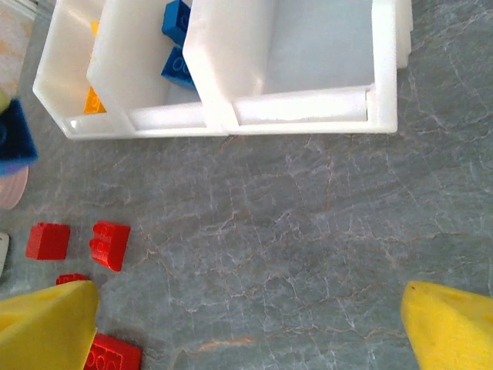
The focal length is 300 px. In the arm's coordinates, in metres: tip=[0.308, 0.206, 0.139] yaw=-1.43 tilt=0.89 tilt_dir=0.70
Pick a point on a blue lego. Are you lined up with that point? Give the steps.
Blue lego: at (177, 13)
Spot straight below the gripper: (354, 279)
Error right in the picture ≈ -0.136 m
Error up in the picture ≈ 0.244 m
Picture right, in the arm's axes = (cos(yaw), sin(yaw)) = (cos(-1.43), sin(-1.43)) = (0.140, -0.990)
Picture up, in the arm's axes = (-sin(yaw), cos(yaw)) = (0.990, 0.140)
Move = error right · picture right + error up · picture up = -0.136 · (0.140, -0.990) + 0.244 · (0.990, 0.140) = (0.223, 0.169) m
Goal = tip + move = (0.308, 0.206) + (0.223, 0.169) = (0.531, 0.375) m
Length of the move = √(0.223² + 0.169²) = 0.280 m
Lined up (within 0.02 m)? 0.280 ≥ 0.02, so no
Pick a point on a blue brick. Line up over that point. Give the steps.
Blue brick: at (18, 149)
Spot straight below the gripper: (354, 279)
Error right in the picture ≈ -0.112 m
Error up in the picture ≈ 0.061 m
Picture right, in the arm's axes = (cos(yaw), sin(yaw)) = (cos(-1.43), sin(-1.43)) = (0.140, -0.990)
Picture up, in the arm's axes = (-sin(yaw), cos(yaw)) = (0.990, 0.140)
Move = error right · picture right + error up · picture up = -0.112 · (0.140, -0.990) + 0.061 · (0.990, 0.140) = (0.045, 0.119) m
Goal = tip + move = (0.308, 0.206) + (0.045, 0.119) = (0.353, 0.325) m
Length of the move = √(0.045² + 0.119²) = 0.127 m
Already lined up (within 0.02 m)? 0.127 ≥ 0.02, so no
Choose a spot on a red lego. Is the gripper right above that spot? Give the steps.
Red lego: at (108, 243)
Spot straight below the gripper: (354, 279)
Error right in the picture ≈ -0.232 m
Error up in the picture ≈ 0.029 m
Picture right, in the arm's axes = (cos(yaw), sin(yaw)) = (cos(-1.43), sin(-1.43)) = (0.140, -0.990)
Picture up, in the arm's axes = (-sin(yaw), cos(yaw)) = (0.990, 0.140)
Move = error right · picture right + error up · picture up = -0.232 · (0.140, -0.990) + 0.029 · (0.990, 0.140) = (-0.004, 0.234) m
Goal = tip + move = (0.308, 0.206) + (-0.004, 0.234) = (0.304, 0.440) m
Length of the move = √((-0.004)² + 0.234²) = 0.234 m
Lined up (within 0.02 m)? 0.234 ≥ 0.02, so no
